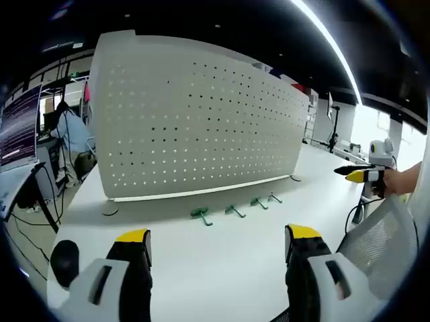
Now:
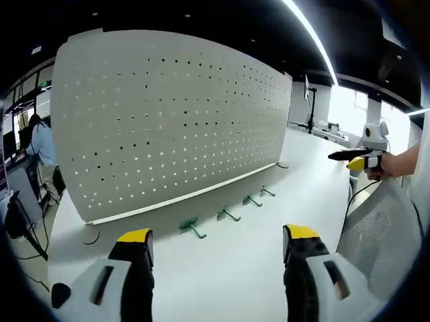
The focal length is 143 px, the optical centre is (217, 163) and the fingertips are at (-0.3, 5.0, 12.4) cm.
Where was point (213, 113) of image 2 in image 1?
[234, 122]
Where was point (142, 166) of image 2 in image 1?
[168, 158]
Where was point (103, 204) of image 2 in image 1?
[128, 184]
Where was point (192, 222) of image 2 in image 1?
[202, 211]
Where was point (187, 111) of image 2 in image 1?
[211, 118]
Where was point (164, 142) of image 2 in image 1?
[189, 141]
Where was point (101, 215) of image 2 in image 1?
[123, 194]
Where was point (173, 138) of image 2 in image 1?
[197, 139]
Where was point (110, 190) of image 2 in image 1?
[136, 174]
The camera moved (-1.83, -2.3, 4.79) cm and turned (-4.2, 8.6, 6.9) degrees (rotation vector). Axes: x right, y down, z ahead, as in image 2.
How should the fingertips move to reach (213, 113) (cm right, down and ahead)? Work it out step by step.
Same point in image 1: (234, 122)
Lens distortion: small
Corrected for the turn = (234, 122) rotated by (4.2, -8.6, -6.9) degrees = (207, 110)
Parallax in x = 207 - 213 = -6 px, too small to triangulate
Estimated depth ~ 30.3 cm
Right of the camera ~ -0.7 cm
Down from the camera ~ -11.3 cm
From the fingertips = (right, down, depth) - fingertips = (-0.7, -11.3, 30.3) - (-0.3, 5.0, 12.4) = (-0.4, -16.3, 17.9) cm
Between the fingers? no
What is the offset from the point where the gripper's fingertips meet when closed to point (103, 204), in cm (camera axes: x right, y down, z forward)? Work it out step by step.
Same point in image 1: (128, 184)
Lens distortion: too large to triangulate
Estimated depth ~ 21.4 cm
Right of the camera ~ -23.2 cm
Down from the camera ~ 8.3 cm
From the fingertips = (right, down, depth) - fingertips = (-23.2, 8.3, 21.4) - (-0.3, 5.0, 12.4) = (-22.9, 3.3, 9.0) cm
Between the fingers? no
